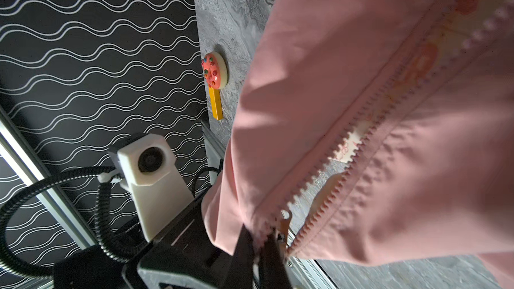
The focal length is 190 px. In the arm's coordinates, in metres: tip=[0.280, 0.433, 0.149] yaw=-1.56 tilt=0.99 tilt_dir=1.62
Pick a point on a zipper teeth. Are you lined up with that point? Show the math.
Zipper teeth: pixel (480, 33)
Spot straight below the gripper: (389, 140)
Offset right in the picture ≈ 0.028 m
Offset up in the picture ≈ 0.081 m
Picture right, in the arm's axes = (cos(yaw), sin(yaw)) = (cos(-1.56), sin(-1.56)) = (0.011, -1.000)
Picture up, in the arm's axes = (-sin(yaw), cos(yaw)) = (1.000, 0.011)
Move = offset right * picture right + offset up * picture up = 0.028 * (0.011, -1.000) + 0.081 * (1.000, 0.011) = (0.081, -0.027) m
Target = tip + move = (0.280, 0.433) + (0.081, -0.027) = (0.361, 0.406) m
Length of the move = sqrt(0.081^2 + (-0.027)^2) = 0.085 m
Lined up (within 0.02 m)? 0.085 >= 0.02, so no
